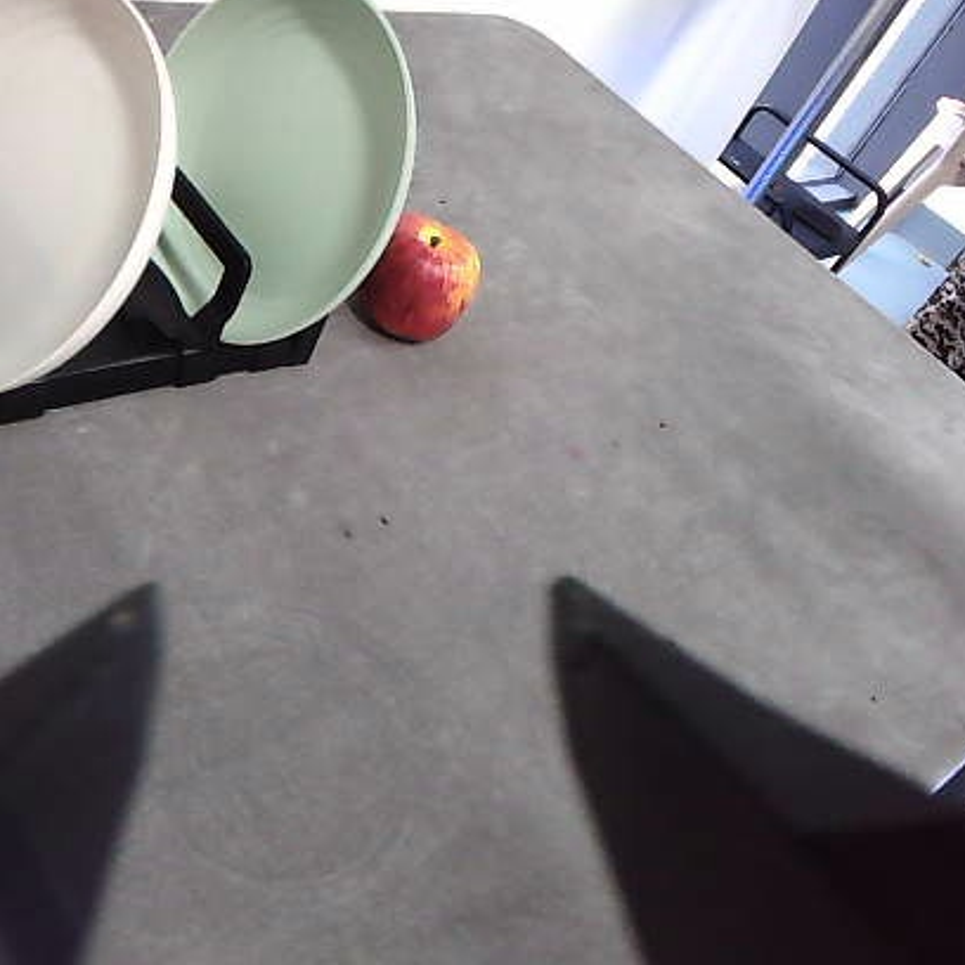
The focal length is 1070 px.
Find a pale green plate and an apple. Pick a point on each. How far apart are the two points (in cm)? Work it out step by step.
Pale green plate: at (287, 76), depth ≈ 59.3 cm
Apple: at (419, 289), depth ≈ 64.7 cm
Difference in the image plane ≈ 13.5 cm
Depth difference = 64.7 - 59.3 = 5.4 cm
Total distance = √(difference in the image plane² + depth difference²) = √(13.5² + 5.4²) = 14.5 cm
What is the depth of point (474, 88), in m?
1.00
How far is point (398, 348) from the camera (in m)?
0.67
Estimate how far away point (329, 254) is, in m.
0.56
